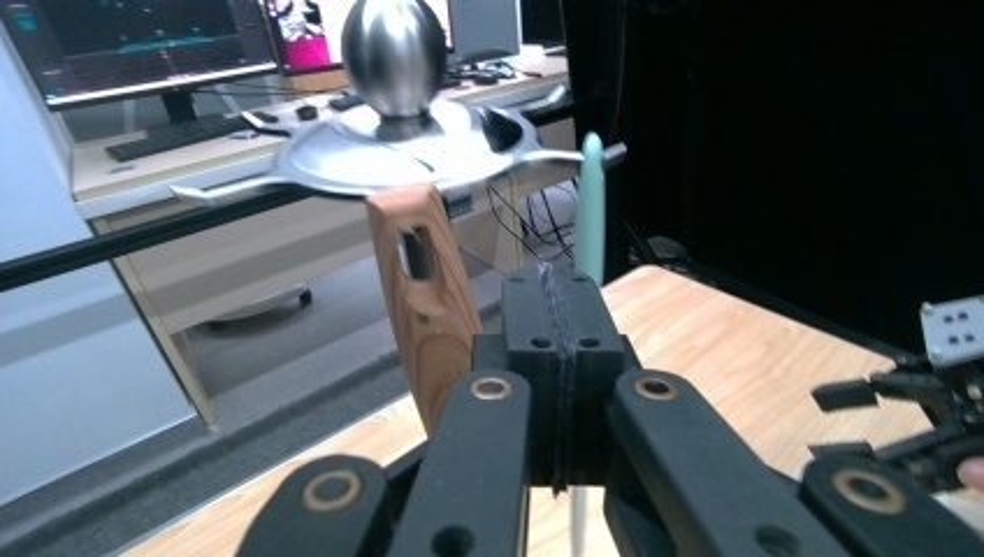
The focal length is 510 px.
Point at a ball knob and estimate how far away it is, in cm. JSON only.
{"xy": [395, 54], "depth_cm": 14.0}
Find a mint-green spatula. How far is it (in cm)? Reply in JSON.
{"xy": [592, 210], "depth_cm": 14.9}
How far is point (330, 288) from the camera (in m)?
2.068
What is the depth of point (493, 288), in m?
1.928
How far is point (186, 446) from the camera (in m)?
1.404
